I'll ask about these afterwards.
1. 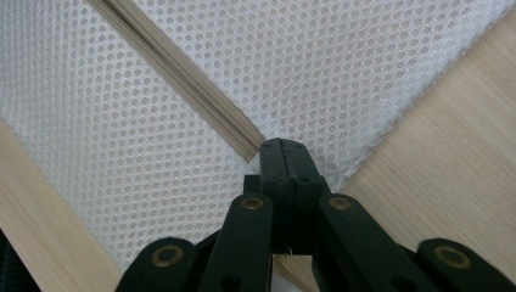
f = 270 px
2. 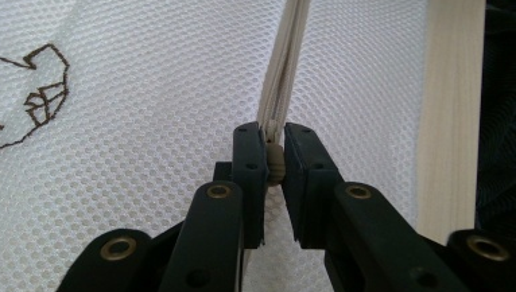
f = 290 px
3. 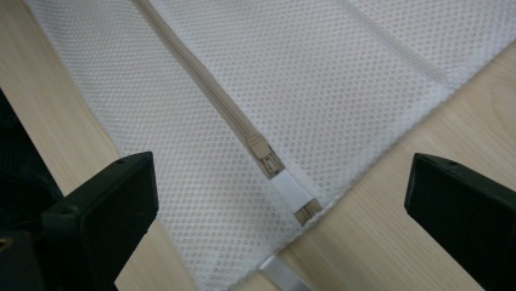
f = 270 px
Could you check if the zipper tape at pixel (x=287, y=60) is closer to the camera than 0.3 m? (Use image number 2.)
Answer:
yes
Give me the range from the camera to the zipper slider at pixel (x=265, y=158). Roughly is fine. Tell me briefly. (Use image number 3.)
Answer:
The zipper slider at pixel (x=265, y=158) has a depth from the camera of 0.17 m.
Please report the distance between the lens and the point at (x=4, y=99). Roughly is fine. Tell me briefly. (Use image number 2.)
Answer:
The point at (x=4, y=99) sits 0.14 m from the camera.
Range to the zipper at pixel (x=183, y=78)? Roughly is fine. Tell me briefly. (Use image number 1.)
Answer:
Seen from the camera, the zipper at pixel (x=183, y=78) lies at a depth of 0.12 m.
